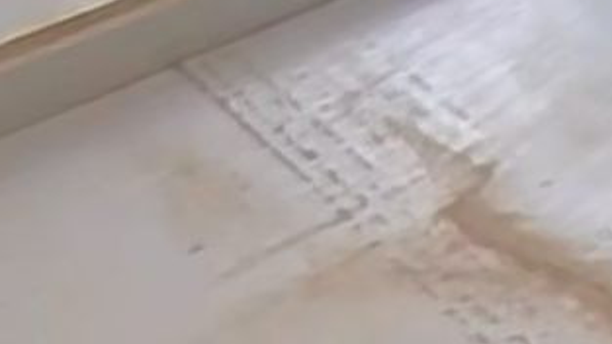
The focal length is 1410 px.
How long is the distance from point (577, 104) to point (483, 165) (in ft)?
0.285

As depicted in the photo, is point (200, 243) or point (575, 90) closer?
point (200, 243)

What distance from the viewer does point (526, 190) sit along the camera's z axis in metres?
0.770

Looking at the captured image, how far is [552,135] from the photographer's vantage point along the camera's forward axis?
80.6 centimetres

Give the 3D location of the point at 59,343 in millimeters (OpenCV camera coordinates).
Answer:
(-114, 79, 646)

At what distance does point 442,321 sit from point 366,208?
8.0 centimetres

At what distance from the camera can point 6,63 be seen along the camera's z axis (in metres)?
0.717

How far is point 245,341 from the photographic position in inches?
26.36

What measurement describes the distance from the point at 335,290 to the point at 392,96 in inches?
5.99

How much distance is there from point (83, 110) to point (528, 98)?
0.850 ft

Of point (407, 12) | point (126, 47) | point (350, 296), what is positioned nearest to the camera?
point (350, 296)

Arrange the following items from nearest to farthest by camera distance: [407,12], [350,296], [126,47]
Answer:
[350,296]
[126,47]
[407,12]

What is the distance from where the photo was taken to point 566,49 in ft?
2.842

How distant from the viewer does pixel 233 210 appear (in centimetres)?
72.3

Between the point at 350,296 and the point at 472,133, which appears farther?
the point at 472,133

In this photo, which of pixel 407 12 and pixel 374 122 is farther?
pixel 407 12

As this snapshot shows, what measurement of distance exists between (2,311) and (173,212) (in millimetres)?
105

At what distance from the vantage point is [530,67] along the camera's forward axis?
2.787 feet

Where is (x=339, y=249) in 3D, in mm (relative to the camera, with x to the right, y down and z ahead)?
(17, 39, 720)

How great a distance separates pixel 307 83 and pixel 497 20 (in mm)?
144

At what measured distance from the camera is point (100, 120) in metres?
0.759

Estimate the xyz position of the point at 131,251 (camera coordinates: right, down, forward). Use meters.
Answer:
(-0.085, 0.039, 0.690)

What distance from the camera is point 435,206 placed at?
746 millimetres
